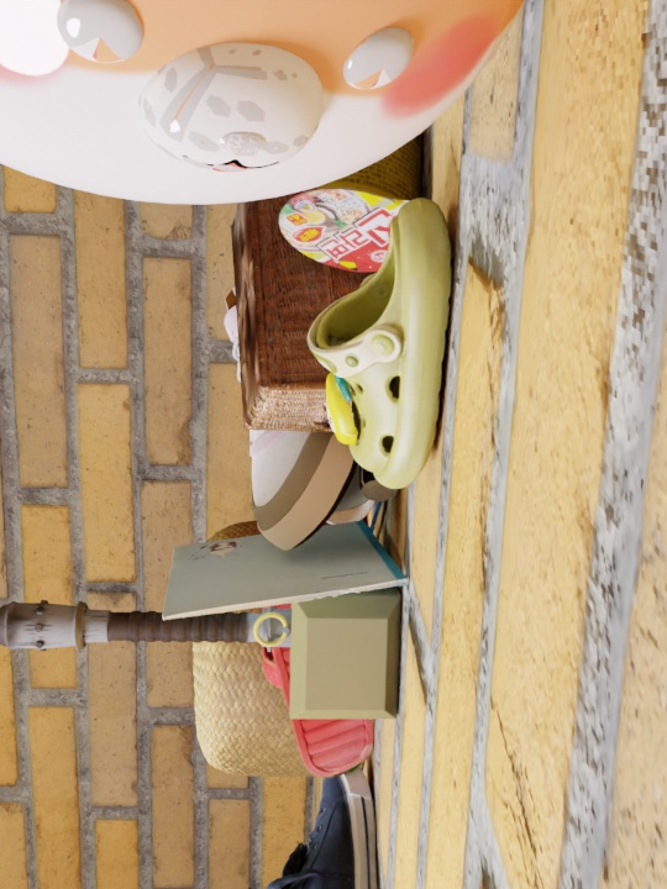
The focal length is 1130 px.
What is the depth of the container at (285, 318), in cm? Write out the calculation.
Edge pixels: (287, 198), (297, 430)
Physical span across the view ≈ 17.8 cm
Apparent span = √((297 - 287)² + (430 - 198)²) = 232 px
Distance from the camera = focal length × physical span / apparent span = 1130 × 17.8 / 232 = 86.7 cm
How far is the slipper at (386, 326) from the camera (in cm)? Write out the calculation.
Edge pixels: (417, 199), (386, 489)
Physical span across the view ≈ 17.5 cm
Apparent span = √((417 - 386)² + (489 - 199)²) = 292 px
Distance from the camera = focal length × physical span / apparent span = 1130 × 17.5 / 292 = 67.7 cm
